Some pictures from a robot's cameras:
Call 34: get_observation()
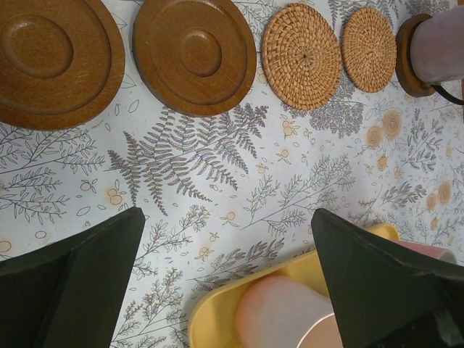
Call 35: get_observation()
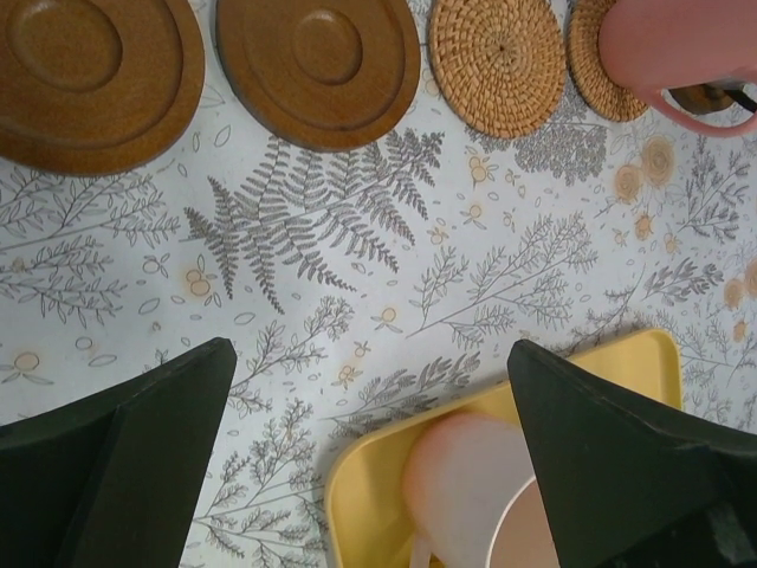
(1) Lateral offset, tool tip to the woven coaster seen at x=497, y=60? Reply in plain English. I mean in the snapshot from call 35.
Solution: Estimate: 7.7 centimeters to the right.
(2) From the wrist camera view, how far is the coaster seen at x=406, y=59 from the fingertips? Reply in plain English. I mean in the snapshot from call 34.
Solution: Estimated at 36.1 centimeters.
